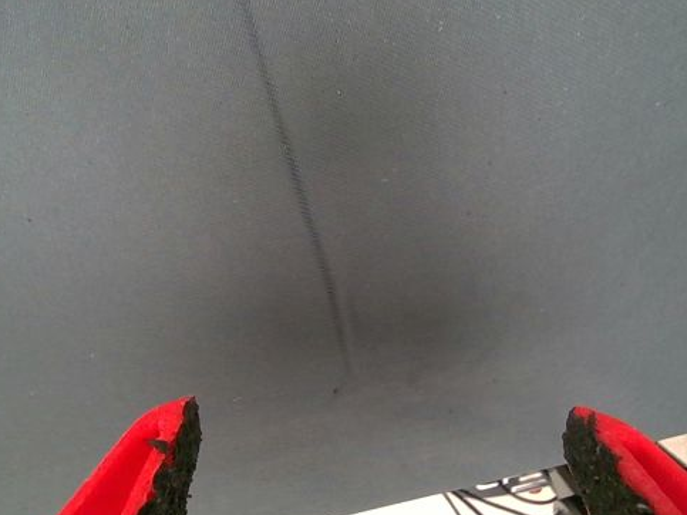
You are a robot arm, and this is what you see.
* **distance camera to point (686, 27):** 172 mm.
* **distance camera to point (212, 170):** 173 mm.
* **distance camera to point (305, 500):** 229 mm.
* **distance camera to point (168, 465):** 79 mm.
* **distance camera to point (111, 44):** 157 mm.
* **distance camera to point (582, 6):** 166 mm.
